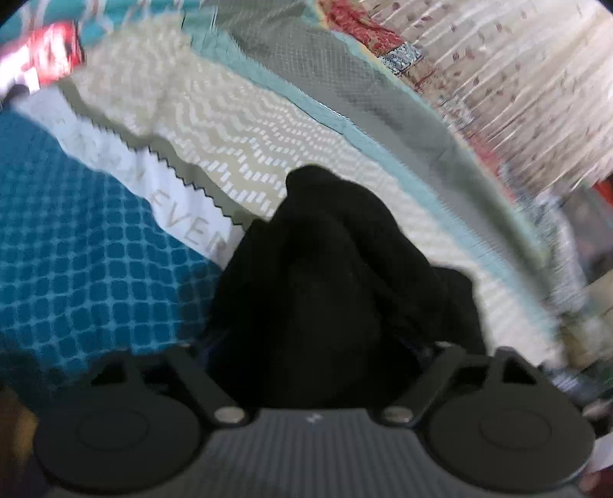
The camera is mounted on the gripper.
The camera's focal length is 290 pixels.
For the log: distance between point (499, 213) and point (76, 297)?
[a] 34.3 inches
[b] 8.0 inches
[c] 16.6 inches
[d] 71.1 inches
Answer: [a]
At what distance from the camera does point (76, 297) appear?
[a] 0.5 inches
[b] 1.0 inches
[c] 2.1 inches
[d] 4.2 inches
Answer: [d]
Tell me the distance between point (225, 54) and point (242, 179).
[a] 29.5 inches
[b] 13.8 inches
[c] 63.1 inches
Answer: [b]
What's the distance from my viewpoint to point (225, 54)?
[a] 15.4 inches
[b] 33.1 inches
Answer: [a]
